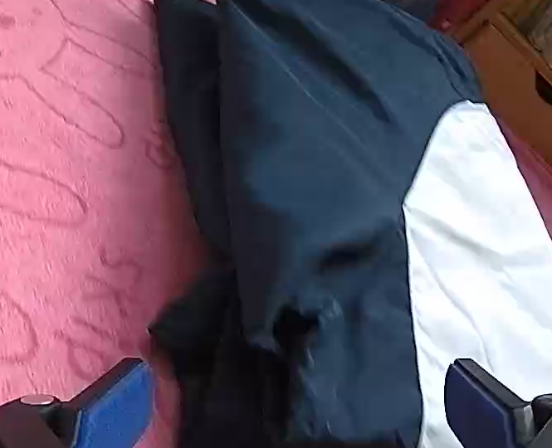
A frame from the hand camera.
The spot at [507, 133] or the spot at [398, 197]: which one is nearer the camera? the spot at [398, 197]
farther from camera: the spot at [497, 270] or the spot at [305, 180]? the spot at [497, 270]
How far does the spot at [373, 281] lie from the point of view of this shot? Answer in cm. 21.7cm
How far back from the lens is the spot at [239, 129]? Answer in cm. 22.6cm
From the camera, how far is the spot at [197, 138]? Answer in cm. 24.5cm
